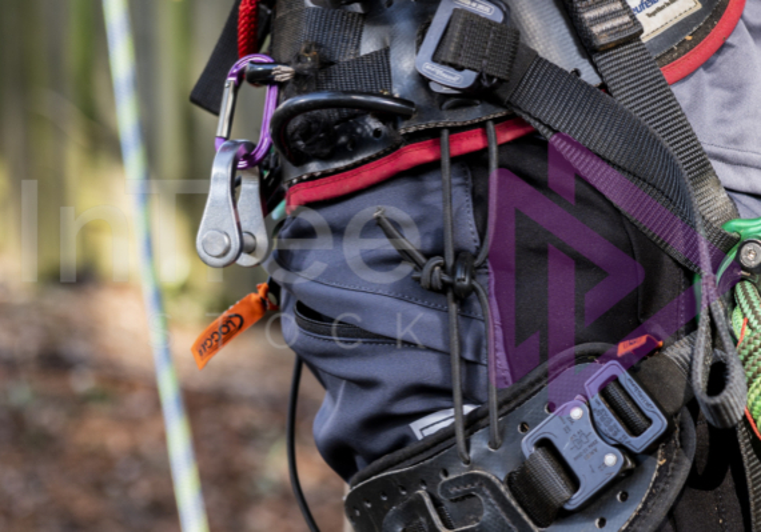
[request] How far should the jaws open to grab the quick release buckle at <597, 434>? In cm, please.
[reply] 5.4
[request] Width across the orange plastic tag at <231, 324>, please. In cm, please.
[reply] 2.0
[request] Which has the larger depth value, the quick release buckle at <597, 434> or the purple carabiner at <230, 111>?
[reply] purple carabiner
[request] which one closer to camera, the orange plastic tag at <231, 324> or the black elastic cord at <451, 302>?
[reply] black elastic cord
